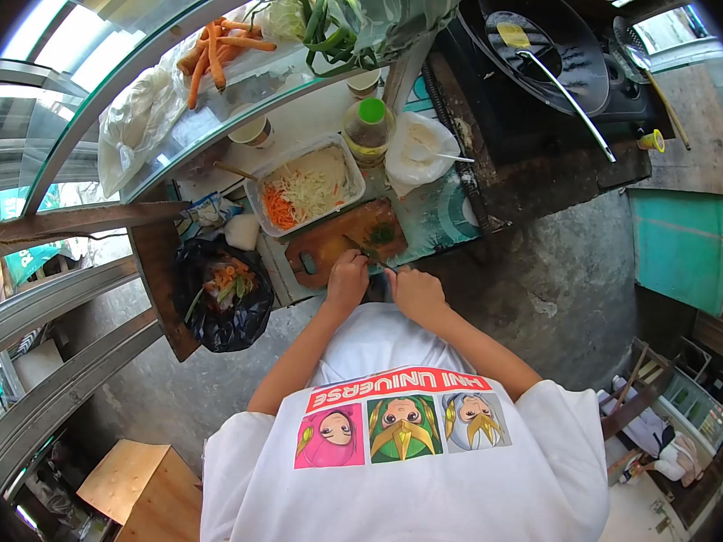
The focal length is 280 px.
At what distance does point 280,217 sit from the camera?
1.681 feet

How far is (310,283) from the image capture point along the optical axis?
1.829 feet

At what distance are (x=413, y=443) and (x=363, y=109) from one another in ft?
1.164

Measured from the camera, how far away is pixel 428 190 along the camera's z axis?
0.533 m

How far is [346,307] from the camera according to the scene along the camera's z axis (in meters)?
0.464

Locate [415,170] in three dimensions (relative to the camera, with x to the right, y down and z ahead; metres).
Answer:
(0.091, -0.170, 0.442)

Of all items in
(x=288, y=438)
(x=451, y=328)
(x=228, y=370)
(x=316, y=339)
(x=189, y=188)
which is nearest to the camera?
(x=288, y=438)

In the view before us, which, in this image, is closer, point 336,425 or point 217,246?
point 336,425

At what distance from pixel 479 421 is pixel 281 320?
1.273m

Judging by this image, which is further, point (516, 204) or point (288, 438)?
point (516, 204)

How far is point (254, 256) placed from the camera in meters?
0.534

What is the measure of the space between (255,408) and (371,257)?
34.1cm

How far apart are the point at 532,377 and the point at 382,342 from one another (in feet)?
0.798

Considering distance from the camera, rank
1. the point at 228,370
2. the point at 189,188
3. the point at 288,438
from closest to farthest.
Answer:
the point at 288,438 < the point at 189,188 < the point at 228,370

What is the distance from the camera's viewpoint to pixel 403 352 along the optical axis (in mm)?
404

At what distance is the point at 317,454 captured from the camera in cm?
20.9

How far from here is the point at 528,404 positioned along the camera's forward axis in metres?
0.279

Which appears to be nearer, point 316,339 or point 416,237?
point 316,339

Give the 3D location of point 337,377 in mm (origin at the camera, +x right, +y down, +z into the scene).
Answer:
(-36, 158, 393)

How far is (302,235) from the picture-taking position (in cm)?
53.5

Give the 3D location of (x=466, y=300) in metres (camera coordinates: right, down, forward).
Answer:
(0.535, 0.147, 1.347)

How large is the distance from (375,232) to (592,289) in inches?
66.14

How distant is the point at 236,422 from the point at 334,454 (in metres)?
0.157
